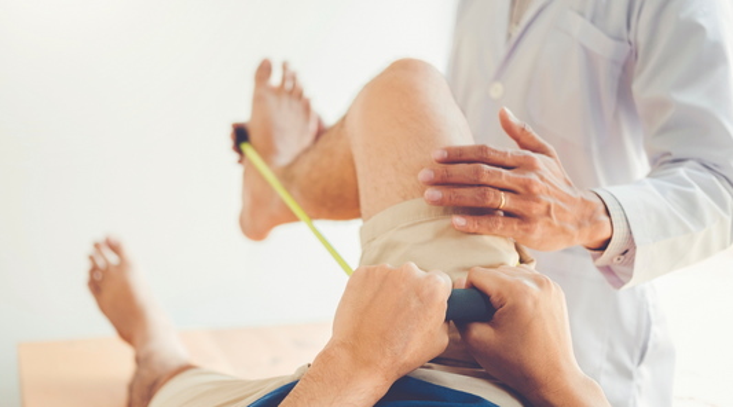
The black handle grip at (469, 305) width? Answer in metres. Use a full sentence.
The black handle grip at (469, 305) has a width of 0.034 metres.

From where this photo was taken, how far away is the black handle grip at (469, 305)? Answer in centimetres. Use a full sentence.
From where the picture was taken, the black handle grip at (469, 305) is about 81.4 centimetres away.

